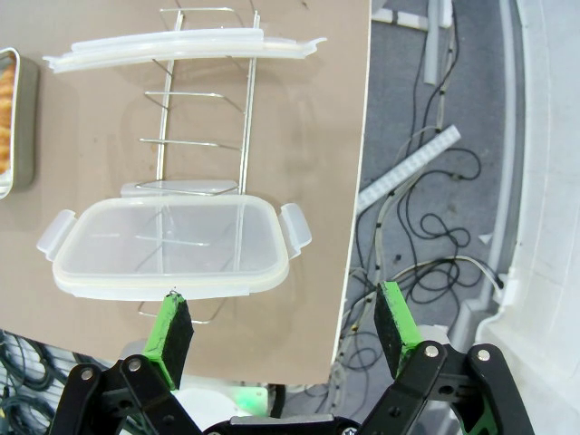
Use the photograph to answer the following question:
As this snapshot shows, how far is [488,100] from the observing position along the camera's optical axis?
3.846 feet

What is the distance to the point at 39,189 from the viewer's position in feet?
1.096

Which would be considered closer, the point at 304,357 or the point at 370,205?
the point at 304,357

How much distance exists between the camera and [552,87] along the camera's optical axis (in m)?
0.931

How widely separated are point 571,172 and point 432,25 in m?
0.799

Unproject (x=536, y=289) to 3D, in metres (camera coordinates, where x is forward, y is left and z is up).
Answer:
(1.044, -0.987, -0.260)

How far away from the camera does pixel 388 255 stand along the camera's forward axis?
1320mm

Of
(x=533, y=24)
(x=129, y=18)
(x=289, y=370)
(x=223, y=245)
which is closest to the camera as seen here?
(x=223, y=245)

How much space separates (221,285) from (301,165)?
17.1 centimetres

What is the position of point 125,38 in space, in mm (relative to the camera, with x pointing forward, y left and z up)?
(149, 93, 105)

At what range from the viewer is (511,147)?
1193 millimetres

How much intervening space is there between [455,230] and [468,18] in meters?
0.953

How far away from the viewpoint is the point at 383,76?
1.159 metres

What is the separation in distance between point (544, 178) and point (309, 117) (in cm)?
122.9

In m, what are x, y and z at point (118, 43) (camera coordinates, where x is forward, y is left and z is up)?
(0.150, 0.097, 0.103)

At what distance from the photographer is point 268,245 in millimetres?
257

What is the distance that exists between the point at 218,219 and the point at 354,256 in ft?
3.546

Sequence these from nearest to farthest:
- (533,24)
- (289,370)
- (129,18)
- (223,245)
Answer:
(223,245) < (129,18) < (289,370) < (533,24)

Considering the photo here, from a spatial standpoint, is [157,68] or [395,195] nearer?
[157,68]

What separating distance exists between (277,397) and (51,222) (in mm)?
507

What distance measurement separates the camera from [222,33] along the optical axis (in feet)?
0.529

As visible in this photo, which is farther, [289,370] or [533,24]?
[533,24]

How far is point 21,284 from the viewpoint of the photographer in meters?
0.361
